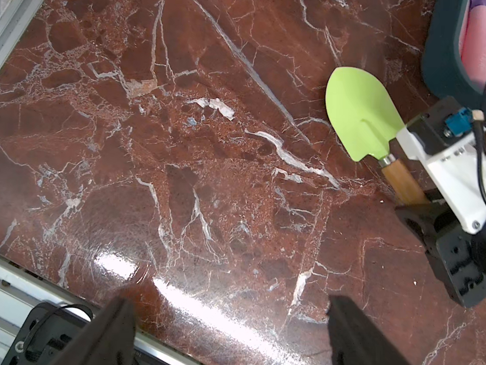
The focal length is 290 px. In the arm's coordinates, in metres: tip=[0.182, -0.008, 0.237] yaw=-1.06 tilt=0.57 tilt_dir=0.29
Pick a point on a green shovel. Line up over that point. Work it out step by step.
Green shovel: at (366, 120)
Going straight down, the gripper lands at: (200, 215)
Gap right in the image ≈ 0.188 m
Gap up in the image ≈ 0.099 m
Image right, in the arm's axes = (cos(yaw), sin(yaw)) = (cos(-1.06), sin(-1.06)) = (0.489, -0.872)
Image up, in the arm's axes = (-sin(yaw), cos(yaw)) = (0.872, 0.489)
Move = gap right × image right + gap up × image up = 0.188 × (0.489, -0.872) + 0.099 × (0.872, 0.489) = (0.178, -0.116) m
Target = tip + move = (0.182, -0.008) + (0.178, -0.116) = (0.360, -0.124) m
Distance to move = √(0.178² + (-0.116)²) = 0.212 m
Lined up already (within 0.02 m)? 0.212 ≥ 0.02, so no
